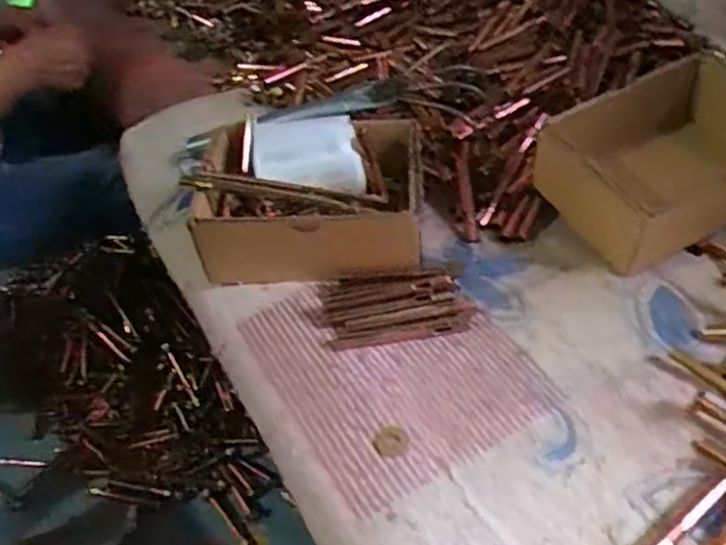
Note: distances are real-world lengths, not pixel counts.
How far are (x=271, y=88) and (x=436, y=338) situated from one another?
15.16 inches

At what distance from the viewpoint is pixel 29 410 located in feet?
3.535

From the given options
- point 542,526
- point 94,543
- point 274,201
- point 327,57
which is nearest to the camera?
point 542,526

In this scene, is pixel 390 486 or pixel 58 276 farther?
pixel 58 276

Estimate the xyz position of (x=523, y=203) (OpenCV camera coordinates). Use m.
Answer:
(0.146, -0.062, 0.623)

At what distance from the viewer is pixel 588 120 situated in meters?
0.599

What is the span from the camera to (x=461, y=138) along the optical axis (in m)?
0.654

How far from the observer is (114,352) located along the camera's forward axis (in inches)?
41.38

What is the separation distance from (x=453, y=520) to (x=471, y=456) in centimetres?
4.8

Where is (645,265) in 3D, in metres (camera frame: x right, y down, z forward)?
(0.234, -0.006, 0.567)

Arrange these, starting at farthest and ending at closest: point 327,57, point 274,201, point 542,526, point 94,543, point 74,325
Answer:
point 74,325 > point 94,543 > point 327,57 > point 274,201 > point 542,526

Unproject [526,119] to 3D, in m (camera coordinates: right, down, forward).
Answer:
(0.160, -0.150, 0.672)

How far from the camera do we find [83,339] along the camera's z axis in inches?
42.77

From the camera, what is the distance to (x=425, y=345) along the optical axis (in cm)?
51.4

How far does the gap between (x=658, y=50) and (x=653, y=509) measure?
0.470 m

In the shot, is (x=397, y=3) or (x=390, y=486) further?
(x=397, y=3)

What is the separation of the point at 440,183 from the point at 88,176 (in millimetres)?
522

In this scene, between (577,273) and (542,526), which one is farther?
(577,273)

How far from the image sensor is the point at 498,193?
0.630 meters

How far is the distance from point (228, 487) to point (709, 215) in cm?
72.6

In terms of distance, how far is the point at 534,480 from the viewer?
434 mm

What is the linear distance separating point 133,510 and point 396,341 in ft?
2.030

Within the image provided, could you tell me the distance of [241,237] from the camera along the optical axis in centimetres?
54.2
